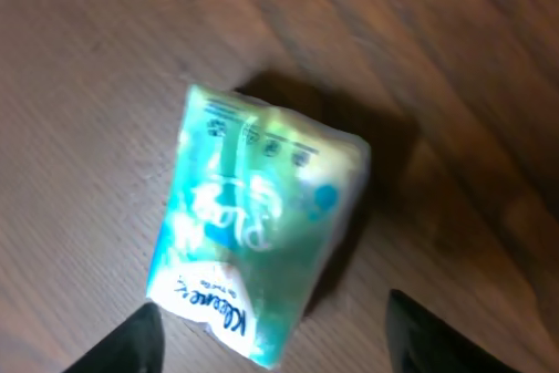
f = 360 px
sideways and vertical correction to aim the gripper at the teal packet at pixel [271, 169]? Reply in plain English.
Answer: 0.2 cm to the right and 4.1 cm up in the tool frame.
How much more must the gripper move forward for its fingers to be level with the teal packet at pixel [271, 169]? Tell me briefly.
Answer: About 0.9 cm.
